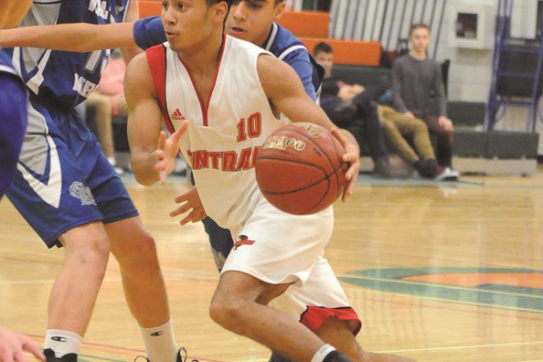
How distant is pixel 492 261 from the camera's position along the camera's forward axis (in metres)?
16.3

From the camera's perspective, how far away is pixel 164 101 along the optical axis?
7.90 m

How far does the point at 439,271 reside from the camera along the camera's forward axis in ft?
50.2

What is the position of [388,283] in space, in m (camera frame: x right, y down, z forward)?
(0.69, 0.61, 14.11)

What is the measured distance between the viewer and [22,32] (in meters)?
7.61

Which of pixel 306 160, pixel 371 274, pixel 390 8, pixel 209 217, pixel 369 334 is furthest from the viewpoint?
pixel 390 8

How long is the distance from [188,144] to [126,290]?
0.71 meters

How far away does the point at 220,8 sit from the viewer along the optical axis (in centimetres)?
788

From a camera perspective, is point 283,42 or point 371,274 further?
point 371,274

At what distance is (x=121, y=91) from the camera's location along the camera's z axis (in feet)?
85.6

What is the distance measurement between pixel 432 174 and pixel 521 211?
6.23 meters

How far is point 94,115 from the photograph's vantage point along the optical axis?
84.6 feet

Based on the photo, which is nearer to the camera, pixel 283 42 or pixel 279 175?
pixel 279 175

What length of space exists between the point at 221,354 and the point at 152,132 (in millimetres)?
2797

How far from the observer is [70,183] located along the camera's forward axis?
787 cm

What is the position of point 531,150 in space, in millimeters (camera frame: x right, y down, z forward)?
(3521, -414, 32456)

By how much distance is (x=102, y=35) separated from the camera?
310 inches

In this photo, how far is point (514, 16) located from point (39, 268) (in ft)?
72.7

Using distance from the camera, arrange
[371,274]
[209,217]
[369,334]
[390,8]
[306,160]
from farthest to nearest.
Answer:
[390,8], [371,274], [369,334], [209,217], [306,160]

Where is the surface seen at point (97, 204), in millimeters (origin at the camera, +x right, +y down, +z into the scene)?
(-593, 79, 8137)

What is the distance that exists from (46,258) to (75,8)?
7279 millimetres

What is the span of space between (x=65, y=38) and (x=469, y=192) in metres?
19.2

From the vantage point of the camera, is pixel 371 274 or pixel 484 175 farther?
pixel 484 175
